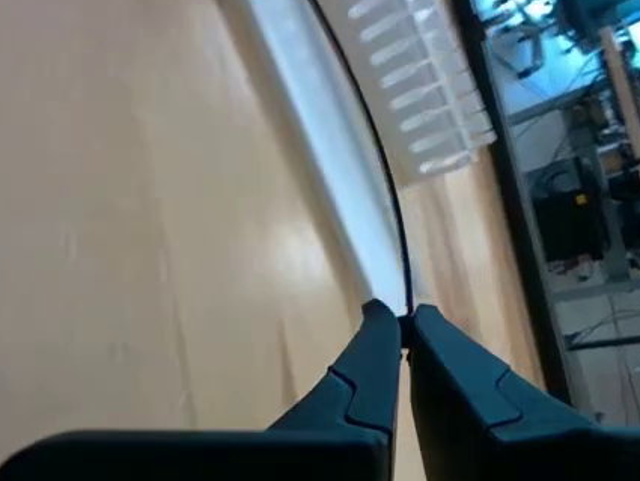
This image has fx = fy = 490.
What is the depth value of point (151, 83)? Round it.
7 in or so.
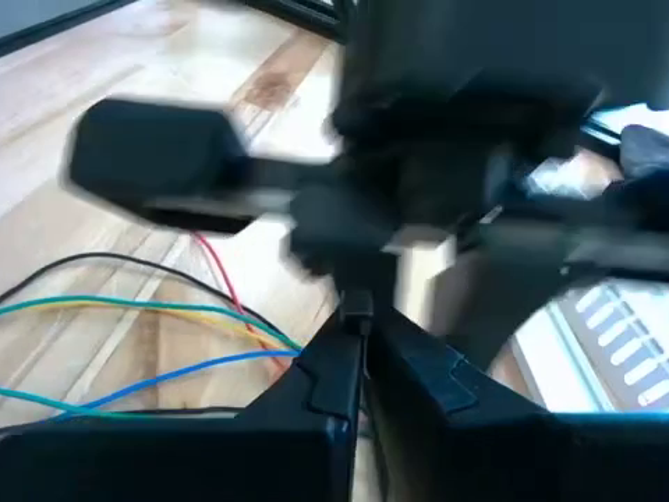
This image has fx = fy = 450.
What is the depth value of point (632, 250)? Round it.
4 in or so.
